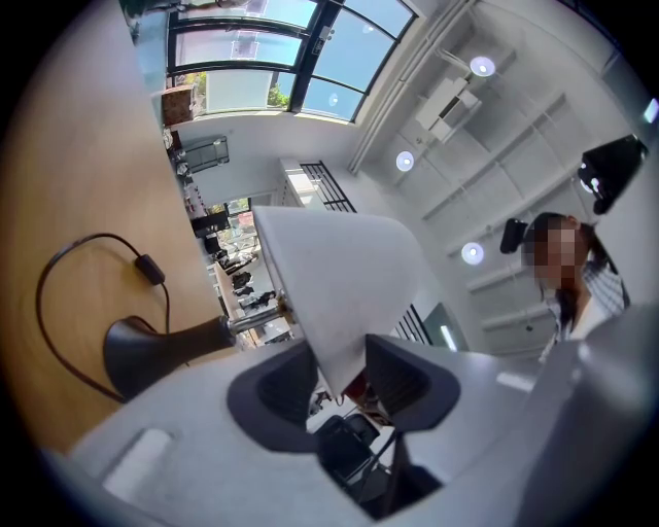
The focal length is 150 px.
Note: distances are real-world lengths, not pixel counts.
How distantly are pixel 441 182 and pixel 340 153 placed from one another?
2859 mm

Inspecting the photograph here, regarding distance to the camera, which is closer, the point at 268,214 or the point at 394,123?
the point at 268,214

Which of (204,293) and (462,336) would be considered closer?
(204,293)

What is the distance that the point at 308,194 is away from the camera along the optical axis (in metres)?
3.129

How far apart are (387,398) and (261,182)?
14.543 ft

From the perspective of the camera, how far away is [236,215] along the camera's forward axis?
3.932 meters

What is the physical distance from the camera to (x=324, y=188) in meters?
3.611

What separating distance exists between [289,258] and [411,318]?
11.664 ft

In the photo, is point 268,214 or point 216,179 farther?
point 216,179

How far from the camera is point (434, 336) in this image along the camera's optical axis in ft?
10.474

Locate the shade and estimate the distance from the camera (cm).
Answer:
(339,278), 10.0 cm

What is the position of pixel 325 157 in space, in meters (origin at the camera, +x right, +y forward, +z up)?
(-0.270, 3.788, 2.880)

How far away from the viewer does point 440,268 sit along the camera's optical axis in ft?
12.212

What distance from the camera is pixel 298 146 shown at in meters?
3.095

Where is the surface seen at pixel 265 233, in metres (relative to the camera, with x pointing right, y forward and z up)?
(-0.044, 0.091, 0.018)

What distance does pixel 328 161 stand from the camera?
154.98 inches

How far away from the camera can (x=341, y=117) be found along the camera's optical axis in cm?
297.6

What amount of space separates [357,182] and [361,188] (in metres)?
0.250
